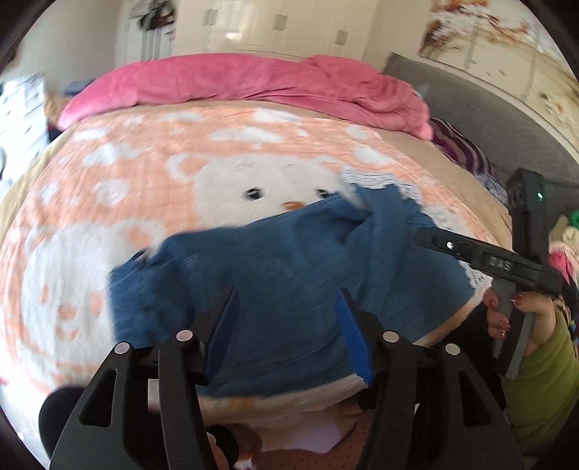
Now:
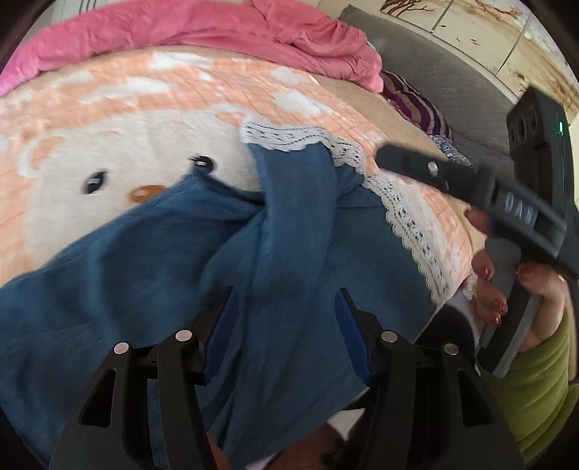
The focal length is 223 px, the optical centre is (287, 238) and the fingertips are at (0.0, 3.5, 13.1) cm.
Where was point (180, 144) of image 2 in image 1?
[305, 180]
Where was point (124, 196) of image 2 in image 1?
[280, 205]
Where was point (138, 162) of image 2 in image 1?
[281, 187]
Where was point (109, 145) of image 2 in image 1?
[253, 173]
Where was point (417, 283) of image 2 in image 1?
[463, 285]
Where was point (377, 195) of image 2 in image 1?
[430, 218]
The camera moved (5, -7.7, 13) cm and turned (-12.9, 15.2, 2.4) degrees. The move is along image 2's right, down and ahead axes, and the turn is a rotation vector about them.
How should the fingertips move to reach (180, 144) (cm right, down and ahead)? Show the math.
In image 1: (305, 180)
Lens distortion: too large to triangulate
Depth by eye ≈ 21.4 cm
Right of the camera ≈ -12.1 cm
Down from the camera ≈ -10.7 cm
Offset = (right, down, depth) − fingertips = (-12.1, -10.7, 21.4) − (0.0, 3.5, 13.1) = (-12.1, -14.2, 8.3) cm
Would the fingertips close on that exact spot? no
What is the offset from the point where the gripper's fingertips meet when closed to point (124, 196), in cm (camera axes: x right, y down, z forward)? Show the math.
In image 1: (280, 205)
Lens distortion: too large to triangulate
Depth by eye ≈ 15.7 cm
Right of the camera ≈ -14.5 cm
Down from the camera ≈ -3.7 cm
Offset = (right, down, depth) − fingertips = (-14.5, -3.7, 15.7) − (0.0, 3.5, 13.1) = (-14.5, -7.2, 2.6) cm
Would the fingertips close on that exact spot? no
